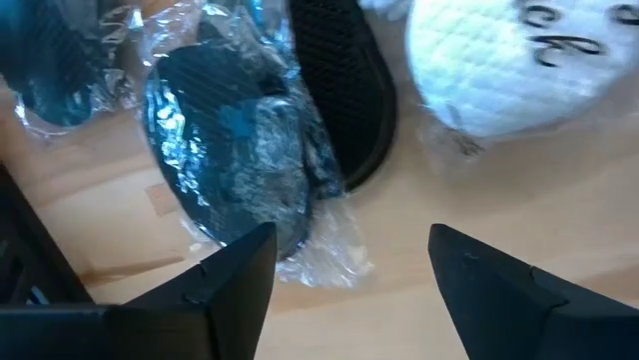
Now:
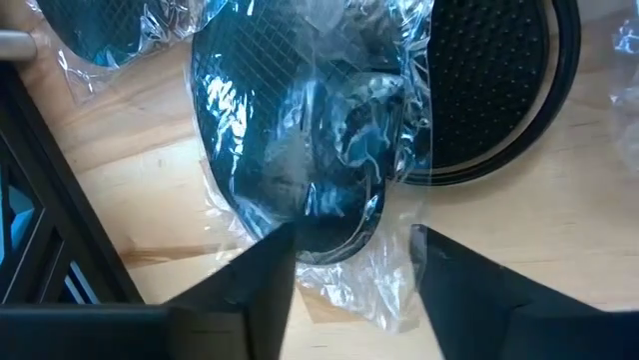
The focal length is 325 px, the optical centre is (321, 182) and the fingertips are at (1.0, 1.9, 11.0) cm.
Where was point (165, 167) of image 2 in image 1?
[116, 197]
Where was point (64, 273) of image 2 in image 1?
[26, 297]
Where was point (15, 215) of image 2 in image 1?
out of view
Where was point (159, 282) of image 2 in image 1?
[115, 296]
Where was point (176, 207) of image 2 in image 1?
[129, 230]
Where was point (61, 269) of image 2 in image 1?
[23, 293]
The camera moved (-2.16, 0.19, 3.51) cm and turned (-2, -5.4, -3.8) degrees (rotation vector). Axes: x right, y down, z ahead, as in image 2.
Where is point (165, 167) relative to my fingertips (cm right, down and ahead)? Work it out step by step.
Match in image 1: (116, 197)
Lens distortion: small
Without the rotation = (116, 197) rotated by (2, 5.4, 3.8) degrees = (156, 173)
Parallax in x = 156 - 165 = -9 px, too small to triangulate
Estimated depth ≈ 14.3 cm
Right of the camera = (x - centre x) · depth / focal length = (165 - 321) · 14.3 / 325 = -6.9 cm
Down from the camera = (y - centre y) · depth / focal length = (167 - 182) · 14.3 / 325 = -0.7 cm
From the fingertips = (right, down, depth) - fingertips = (-6.9, -0.7, 14.3) - (1.0, 1.9, 11.0) = (-7.9, -2.6, 3.3) cm
Between the fingers? no
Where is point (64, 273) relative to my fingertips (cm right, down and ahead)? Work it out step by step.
Match in image 1: (26, 297)
Lens distortion: small
Without the rotation = (26, 297) rotated by (2, 5.4, 3.8) degrees = (74, 259)
Parallax in y = 259 - 273 = -14 px
Pixels from centre = 259 - 182 = 77 px
Depth = (focal length · move down - pixels from centre · move ahead) / parallax = (325 · 0.19 - 77 · 3.51) / (-14) = (61.75 - 270.27) / (-14) = -208.52 / (-14) = 14.9 cm
Right of the camera ≈ -12.0 cm
Down from the camera ≈ 4.2 cm
From the fingertips = (right, down, depth) - fingertips = (-12.0, 4.2, 14.9) - (1.0, 1.9, 11.0) = (-13.0, 2.3, 3.9) cm
Between the fingers? no
